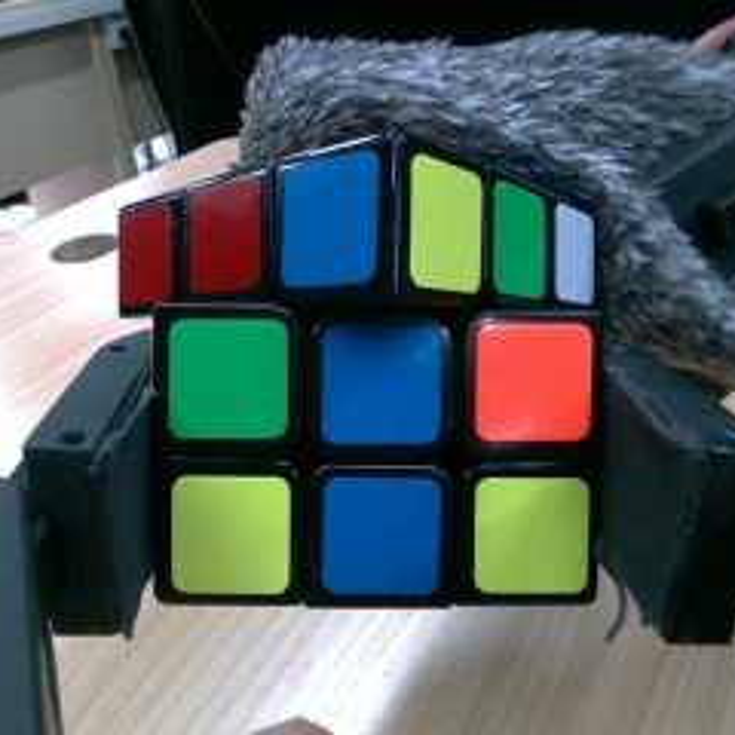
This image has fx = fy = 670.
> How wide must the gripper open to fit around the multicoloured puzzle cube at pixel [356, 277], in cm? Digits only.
6.0
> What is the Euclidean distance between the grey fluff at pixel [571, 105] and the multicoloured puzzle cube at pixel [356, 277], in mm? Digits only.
71
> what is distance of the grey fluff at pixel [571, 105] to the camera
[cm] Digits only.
12.2
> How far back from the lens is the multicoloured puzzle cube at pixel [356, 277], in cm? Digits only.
8.1
